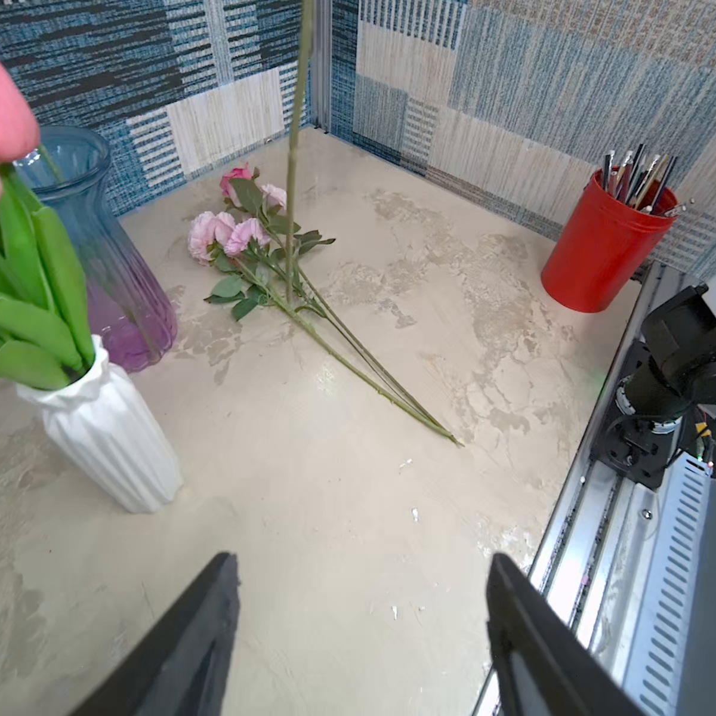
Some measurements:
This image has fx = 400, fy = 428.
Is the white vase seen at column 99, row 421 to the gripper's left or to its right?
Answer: Left.
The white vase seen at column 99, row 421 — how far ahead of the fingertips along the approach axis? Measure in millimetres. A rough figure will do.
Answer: 154 mm.
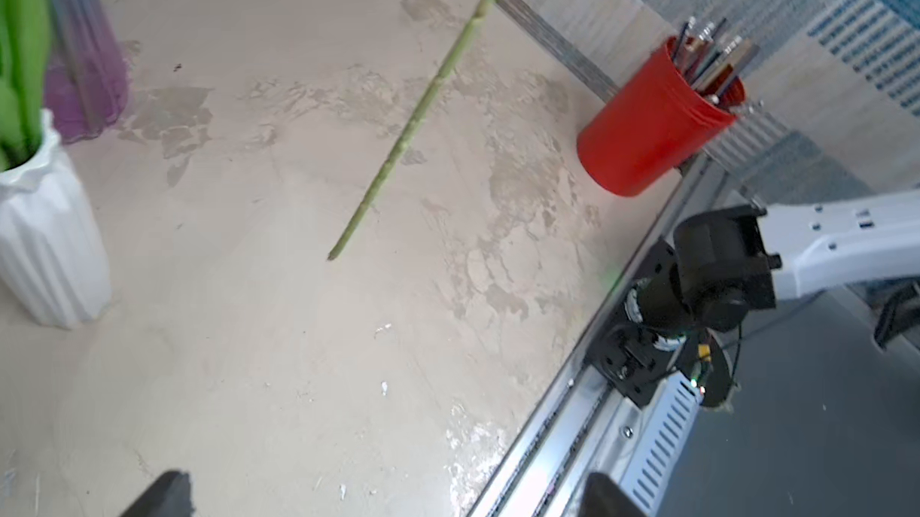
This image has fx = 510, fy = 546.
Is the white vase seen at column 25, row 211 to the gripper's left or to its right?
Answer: Left.
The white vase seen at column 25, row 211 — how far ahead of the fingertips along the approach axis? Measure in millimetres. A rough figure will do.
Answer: 170 mm.
